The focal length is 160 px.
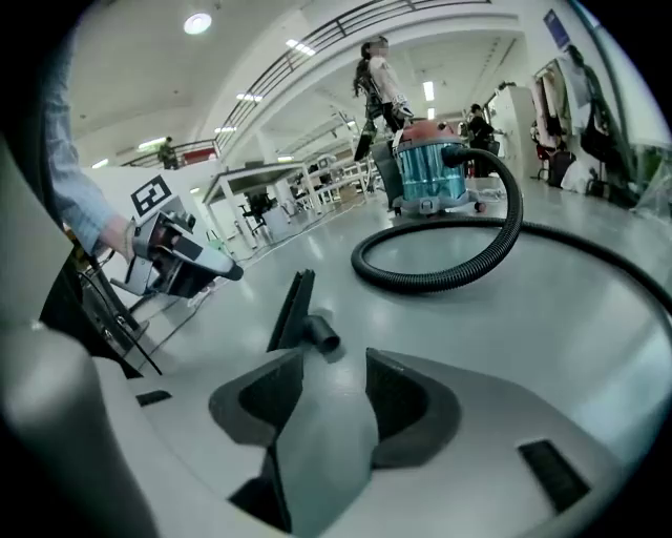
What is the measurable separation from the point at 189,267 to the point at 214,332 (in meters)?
0.314

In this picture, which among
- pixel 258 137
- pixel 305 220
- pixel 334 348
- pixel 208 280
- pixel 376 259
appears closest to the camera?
pixel 208 280

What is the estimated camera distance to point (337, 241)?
0.741m

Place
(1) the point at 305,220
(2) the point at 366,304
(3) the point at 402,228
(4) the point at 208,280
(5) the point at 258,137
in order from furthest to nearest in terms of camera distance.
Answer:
(5) the point at 258,137 > (1) the point at 305,220 > (3) the point at 402,228 > (2) the point at 366,304 > (4) the point at 208,280

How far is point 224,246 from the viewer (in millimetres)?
1733

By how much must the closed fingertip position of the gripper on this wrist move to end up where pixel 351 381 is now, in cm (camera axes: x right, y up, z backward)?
(2.8, -9.7, -8.6)

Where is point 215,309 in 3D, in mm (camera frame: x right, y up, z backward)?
(-468, -143, -522)

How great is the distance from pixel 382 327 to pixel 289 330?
159mm

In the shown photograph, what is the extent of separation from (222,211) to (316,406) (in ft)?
23.441

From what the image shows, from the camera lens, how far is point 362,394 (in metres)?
0.173

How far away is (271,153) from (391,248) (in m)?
4.271

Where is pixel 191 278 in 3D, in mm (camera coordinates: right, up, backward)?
(-219, -10, -191)

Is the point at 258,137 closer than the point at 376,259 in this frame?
No

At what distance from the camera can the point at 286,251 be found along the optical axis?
0.878m

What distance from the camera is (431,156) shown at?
487mm

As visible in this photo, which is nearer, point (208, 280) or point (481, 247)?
point (208, 280)

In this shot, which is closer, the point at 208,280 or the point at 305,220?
the point at 208,280

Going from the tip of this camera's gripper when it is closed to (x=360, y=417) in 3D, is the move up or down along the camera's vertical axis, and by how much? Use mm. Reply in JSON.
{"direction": "down", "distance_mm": 120}

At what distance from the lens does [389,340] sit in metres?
0.229

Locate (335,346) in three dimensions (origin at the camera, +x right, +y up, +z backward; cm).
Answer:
(-0.1, -12.2, -24.8)

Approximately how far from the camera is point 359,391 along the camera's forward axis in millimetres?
178

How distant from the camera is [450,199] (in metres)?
0.533

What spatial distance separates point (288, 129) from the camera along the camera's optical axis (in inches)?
134.04

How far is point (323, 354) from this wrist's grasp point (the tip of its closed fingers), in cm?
16.1

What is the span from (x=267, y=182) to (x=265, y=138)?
2322mm

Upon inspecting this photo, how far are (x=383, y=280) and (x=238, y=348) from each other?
1.181 ft

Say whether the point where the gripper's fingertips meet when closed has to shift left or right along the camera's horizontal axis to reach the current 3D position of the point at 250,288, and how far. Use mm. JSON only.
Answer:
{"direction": "left", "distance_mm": 333}
